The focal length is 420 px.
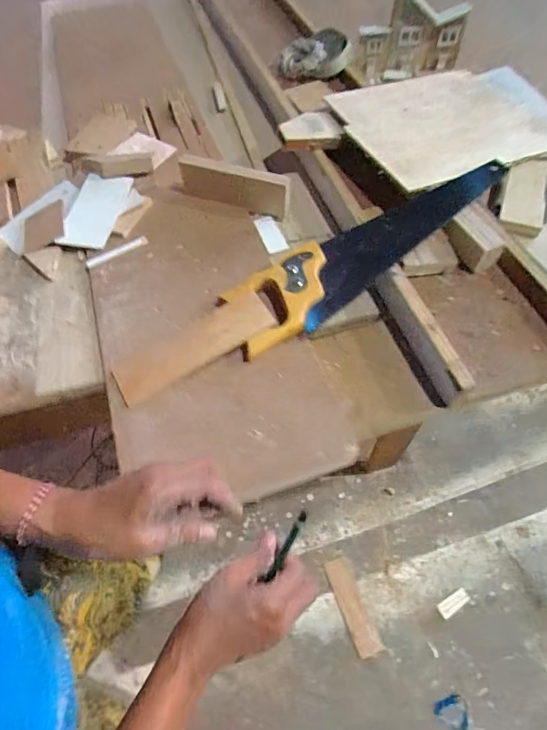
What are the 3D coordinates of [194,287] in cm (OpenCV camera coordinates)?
(-9.6, -9.4, 51.5)

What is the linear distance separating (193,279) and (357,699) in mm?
992

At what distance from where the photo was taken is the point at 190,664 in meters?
0.298

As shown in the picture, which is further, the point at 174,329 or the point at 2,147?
the point at 2,147

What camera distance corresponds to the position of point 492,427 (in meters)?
1.251

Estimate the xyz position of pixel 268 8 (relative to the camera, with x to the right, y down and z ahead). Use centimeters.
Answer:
(-1.0, -74.3, 88.4)

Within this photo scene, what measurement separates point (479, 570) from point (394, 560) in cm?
21.5

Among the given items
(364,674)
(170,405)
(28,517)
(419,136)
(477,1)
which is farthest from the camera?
(364,674)

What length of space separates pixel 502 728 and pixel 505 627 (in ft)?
0.642

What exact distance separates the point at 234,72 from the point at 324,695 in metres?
1.276

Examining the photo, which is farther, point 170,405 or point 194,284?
point 194,284

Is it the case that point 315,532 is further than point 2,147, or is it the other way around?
point 315,532

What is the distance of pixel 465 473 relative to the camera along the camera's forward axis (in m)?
1.187

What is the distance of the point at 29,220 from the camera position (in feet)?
1.854

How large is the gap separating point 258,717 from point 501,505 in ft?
2.588

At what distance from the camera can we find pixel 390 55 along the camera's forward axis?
753mm

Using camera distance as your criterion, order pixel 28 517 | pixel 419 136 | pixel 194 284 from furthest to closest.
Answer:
pixel 419 136, pixel 194 284, pixel 28 517

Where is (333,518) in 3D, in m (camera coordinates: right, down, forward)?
(0.160, 0.408, 1.123)

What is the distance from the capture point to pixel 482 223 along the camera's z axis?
1.703ft

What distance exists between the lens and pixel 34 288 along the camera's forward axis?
1.735ft

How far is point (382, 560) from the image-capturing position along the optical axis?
108.1 cm

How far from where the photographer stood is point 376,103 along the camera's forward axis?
0.622 metres

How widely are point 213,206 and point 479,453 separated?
1038 millimetres
